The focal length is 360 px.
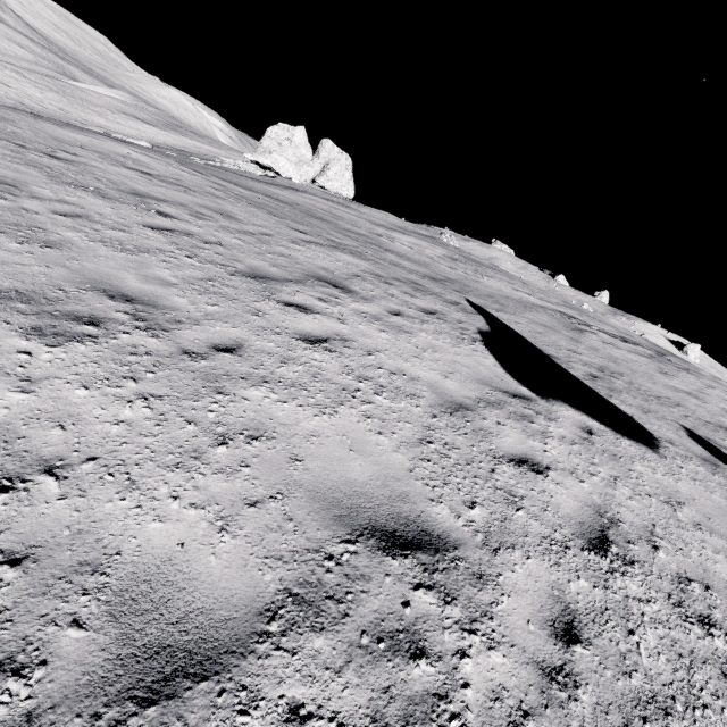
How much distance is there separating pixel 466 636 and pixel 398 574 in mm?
569

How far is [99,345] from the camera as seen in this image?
353cm

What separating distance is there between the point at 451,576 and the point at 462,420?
2.36 meters

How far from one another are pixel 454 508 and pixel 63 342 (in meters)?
3.98

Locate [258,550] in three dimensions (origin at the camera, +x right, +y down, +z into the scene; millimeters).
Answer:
(-701, 1247, 2426)

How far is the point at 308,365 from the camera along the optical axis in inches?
182

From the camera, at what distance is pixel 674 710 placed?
2523 millimetres

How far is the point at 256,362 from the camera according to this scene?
424cm

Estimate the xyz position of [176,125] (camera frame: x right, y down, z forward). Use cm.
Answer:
(-2778, -3537, 5403)

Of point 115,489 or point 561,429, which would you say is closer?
point 115,489

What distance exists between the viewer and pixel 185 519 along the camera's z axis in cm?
242

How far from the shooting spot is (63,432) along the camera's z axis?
2.64m

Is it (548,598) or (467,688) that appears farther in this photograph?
(548,598)

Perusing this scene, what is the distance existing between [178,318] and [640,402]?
1024 centimetres

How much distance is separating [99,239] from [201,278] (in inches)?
63.0

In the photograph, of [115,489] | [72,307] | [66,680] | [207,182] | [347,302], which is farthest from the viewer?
[207,182]

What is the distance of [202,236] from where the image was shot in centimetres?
732

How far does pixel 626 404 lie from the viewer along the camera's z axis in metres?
8.32

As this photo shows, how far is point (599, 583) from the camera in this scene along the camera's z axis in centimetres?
328

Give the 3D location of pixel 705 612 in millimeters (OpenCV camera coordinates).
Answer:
(3263, 2375, 3463)

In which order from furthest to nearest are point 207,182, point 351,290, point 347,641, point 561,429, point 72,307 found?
1. point 207,182
2. point 351,290
3. point 561,429
4. point 72,307
5. point 347,641

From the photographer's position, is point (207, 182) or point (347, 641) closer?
point (347, 641)

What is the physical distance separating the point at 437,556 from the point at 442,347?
15.1ft
